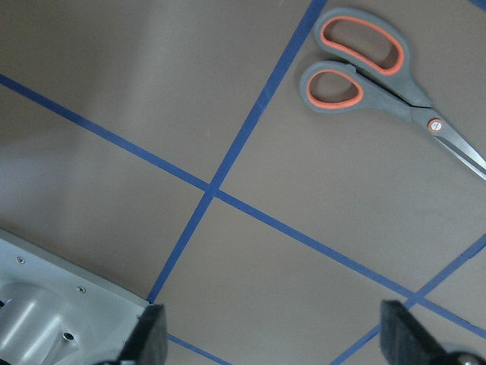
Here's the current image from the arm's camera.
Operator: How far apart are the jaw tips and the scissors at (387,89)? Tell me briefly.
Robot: 19.6 cm.
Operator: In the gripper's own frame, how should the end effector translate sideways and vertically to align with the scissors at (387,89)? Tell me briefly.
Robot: Move 9.6 cm right and 11.8 cm up.
